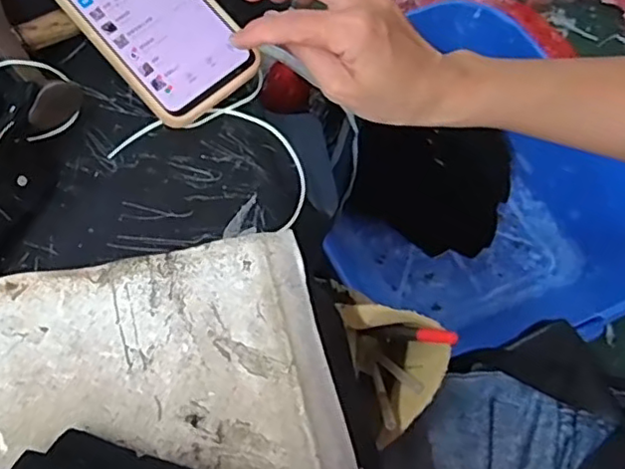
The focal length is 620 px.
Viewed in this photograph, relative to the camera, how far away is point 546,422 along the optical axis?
0.434m

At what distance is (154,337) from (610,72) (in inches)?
11.12

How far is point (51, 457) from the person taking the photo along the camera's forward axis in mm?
261

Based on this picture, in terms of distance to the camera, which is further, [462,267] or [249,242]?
[462,267]

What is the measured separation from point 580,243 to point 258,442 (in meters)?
0.956

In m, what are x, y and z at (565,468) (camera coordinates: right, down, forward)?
(0.151, 0.141, 0.421)

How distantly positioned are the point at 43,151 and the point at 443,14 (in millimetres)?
956

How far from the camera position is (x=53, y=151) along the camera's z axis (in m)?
0.352

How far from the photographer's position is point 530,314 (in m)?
1.081

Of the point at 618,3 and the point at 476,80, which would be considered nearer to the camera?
the point at 476,80

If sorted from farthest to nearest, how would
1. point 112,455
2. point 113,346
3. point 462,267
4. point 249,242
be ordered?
point 462,267
point 249,242
point 113,346
point 112,455

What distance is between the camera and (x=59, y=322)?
11.50 inches

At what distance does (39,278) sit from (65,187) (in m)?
0.069

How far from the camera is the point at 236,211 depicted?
1.174ft

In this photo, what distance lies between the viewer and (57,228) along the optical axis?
33.7 cm

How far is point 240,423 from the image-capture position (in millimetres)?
289

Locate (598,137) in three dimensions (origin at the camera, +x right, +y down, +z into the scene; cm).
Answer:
(15.9, -5.6, 37.5)

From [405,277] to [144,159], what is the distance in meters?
0.767

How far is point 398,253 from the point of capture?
1096 millimetres

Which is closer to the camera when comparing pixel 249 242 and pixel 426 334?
pixel 249 242

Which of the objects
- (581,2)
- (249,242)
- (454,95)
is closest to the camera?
(249,242)

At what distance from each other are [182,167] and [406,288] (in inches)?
29.72

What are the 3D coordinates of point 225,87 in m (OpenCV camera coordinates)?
(-0.055, -0.093, 0.380)
